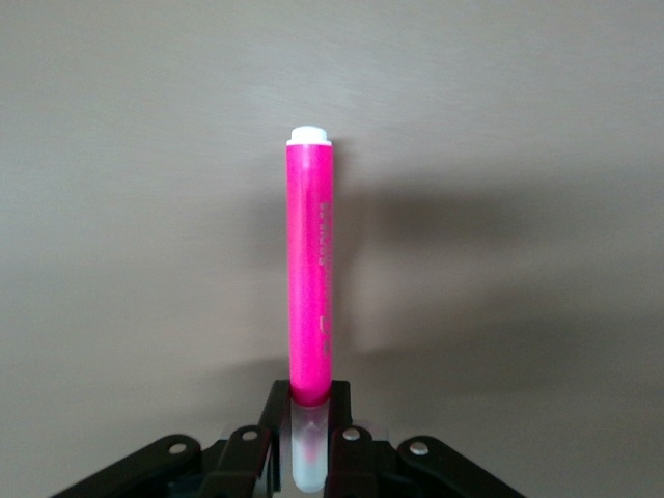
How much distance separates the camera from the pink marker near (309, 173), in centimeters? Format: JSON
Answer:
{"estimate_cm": 13}
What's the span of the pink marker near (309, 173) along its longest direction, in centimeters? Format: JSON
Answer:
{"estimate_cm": 10}
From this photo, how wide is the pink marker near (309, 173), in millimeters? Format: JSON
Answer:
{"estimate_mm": 15}
